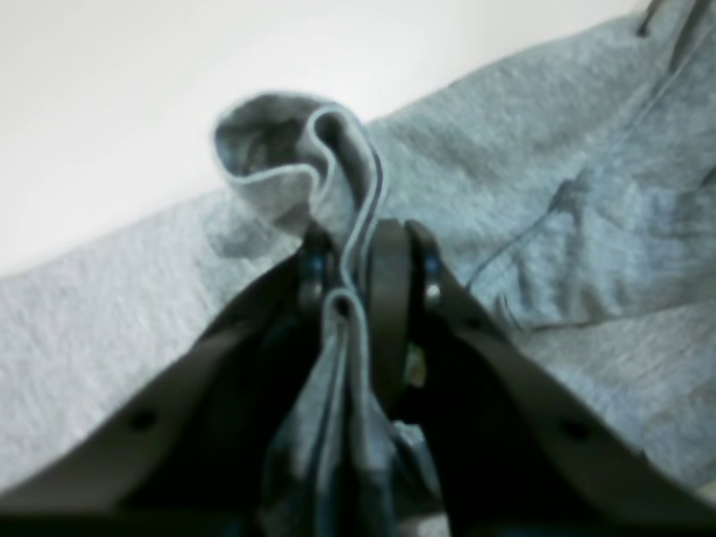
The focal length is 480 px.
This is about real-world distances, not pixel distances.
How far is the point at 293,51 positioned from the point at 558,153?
0.416 feet

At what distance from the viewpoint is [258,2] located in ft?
0.715

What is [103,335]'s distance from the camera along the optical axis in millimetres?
205

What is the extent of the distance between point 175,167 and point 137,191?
0.020m

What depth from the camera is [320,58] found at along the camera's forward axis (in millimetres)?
221

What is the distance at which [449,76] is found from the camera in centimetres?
22.6

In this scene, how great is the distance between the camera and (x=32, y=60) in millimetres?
211

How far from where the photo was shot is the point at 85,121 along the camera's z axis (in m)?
0.214

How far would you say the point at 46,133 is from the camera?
213 millimetres

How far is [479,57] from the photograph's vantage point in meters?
0.226

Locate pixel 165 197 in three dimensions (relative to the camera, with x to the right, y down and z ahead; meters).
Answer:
(-0.087, -0.032, 0.218)

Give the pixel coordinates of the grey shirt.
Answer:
(591,207)

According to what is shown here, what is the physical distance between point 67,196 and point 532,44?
22.7cm

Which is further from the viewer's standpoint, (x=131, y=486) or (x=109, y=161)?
(x=109, y=161)

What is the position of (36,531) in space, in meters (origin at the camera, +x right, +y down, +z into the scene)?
(-0.026, 0.021, 0.040)

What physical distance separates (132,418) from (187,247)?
14.9 centimetres
